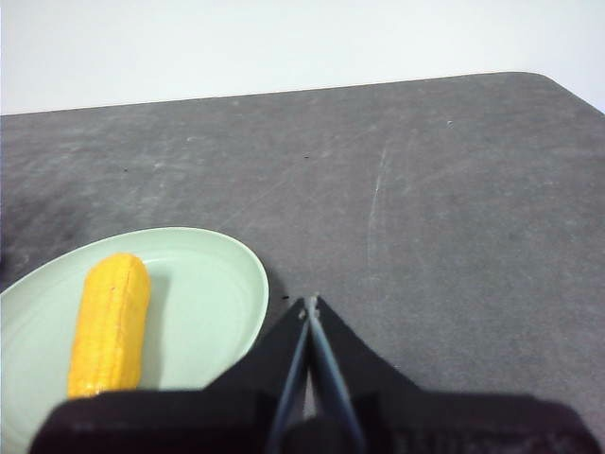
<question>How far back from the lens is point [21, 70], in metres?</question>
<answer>0.760 m, roughly.</answer>
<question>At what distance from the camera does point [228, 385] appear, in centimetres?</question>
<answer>Approximately 8.0 cm.</answer>
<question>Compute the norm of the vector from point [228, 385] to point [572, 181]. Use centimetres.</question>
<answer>I get 43.5 cm.</answer>
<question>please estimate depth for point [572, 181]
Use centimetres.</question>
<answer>It's 41.4 cm away.</answer>
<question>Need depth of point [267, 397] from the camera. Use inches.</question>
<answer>Somewhere near 2.6 in.</answer>
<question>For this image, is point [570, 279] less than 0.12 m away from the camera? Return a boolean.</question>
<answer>False</answer>
